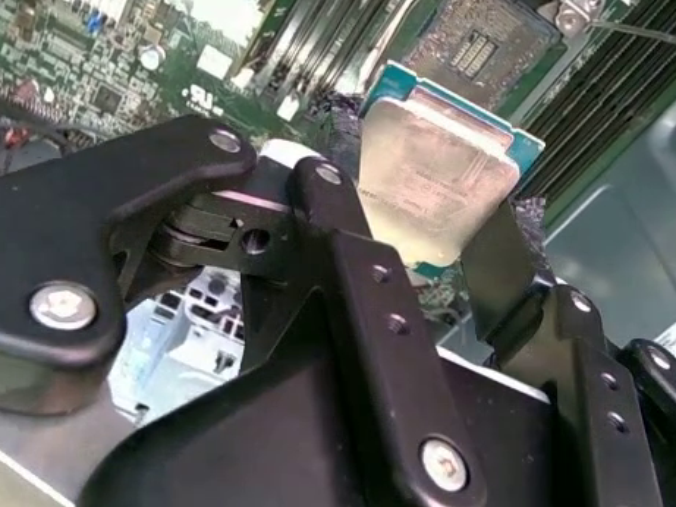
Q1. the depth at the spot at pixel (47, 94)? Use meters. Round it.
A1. Depth: 0.28 meters.

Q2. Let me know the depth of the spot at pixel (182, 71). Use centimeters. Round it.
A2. Estimated at 27 centimeters.

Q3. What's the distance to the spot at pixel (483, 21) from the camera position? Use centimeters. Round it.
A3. It's about 24 centimeters away.

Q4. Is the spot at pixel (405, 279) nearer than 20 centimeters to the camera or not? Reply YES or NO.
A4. YES.

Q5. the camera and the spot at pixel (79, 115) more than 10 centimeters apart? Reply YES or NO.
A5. YES.

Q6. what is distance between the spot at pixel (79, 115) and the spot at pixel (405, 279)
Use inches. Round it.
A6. Estimated: 10 inches.

